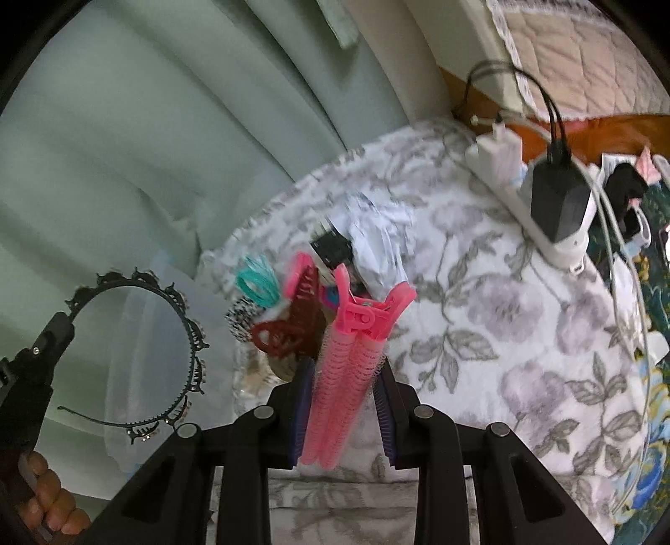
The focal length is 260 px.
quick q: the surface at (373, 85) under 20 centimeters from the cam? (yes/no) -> no
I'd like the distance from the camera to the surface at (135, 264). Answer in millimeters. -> approximately 425 millimeters
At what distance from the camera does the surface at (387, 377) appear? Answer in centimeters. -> approximately 10.1 centimeters
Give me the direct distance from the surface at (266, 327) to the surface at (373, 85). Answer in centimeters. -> approximately 38.9 centimeters
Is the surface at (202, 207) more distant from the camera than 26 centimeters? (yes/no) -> yes
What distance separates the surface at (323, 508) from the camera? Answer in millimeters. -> approximately 165 millimeters
